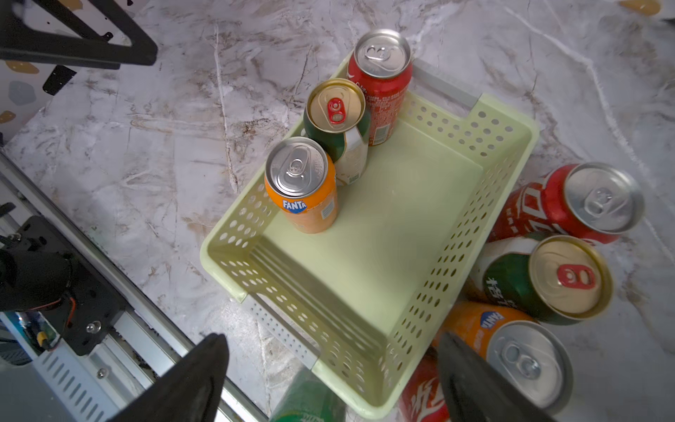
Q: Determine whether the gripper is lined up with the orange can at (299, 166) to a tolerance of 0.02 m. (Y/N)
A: N
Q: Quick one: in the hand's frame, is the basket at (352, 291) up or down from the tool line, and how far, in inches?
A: Down: 4.7 in
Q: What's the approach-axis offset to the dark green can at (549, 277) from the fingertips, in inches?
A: 2.8 in
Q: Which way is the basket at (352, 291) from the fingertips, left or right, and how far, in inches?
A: Right: 0.9 in
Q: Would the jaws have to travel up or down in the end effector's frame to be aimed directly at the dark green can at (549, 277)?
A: Down
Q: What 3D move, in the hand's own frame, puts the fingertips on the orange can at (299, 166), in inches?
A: Left: 1.2 in, up: 1.1 in, forward: 5.3 in
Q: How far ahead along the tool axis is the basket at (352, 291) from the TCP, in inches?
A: 5.9 in
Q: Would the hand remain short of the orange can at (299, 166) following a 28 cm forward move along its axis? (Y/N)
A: N
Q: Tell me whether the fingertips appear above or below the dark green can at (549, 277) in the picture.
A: Below
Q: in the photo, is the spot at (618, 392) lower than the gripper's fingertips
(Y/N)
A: Y
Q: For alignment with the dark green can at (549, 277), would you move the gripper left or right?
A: Right
